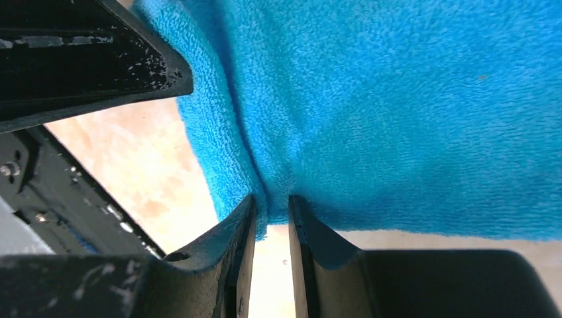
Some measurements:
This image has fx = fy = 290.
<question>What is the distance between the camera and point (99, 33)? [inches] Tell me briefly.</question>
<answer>Maybe 3.7 inches.</answer>
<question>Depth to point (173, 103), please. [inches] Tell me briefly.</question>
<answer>It's 6.7 inches away.</answer>
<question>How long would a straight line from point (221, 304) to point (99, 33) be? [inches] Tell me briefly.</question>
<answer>Close to 3.7 inches.</answer>
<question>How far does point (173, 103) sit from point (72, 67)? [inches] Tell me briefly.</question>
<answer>Approximately 3.0 inches.</answer>
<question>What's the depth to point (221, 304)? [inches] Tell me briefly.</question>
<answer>It's about 2.5 inches away.</answer>
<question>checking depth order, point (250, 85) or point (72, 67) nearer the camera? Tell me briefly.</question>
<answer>Point (72, 67) is nearer.</answer>
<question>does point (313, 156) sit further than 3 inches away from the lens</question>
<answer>yes</answer>
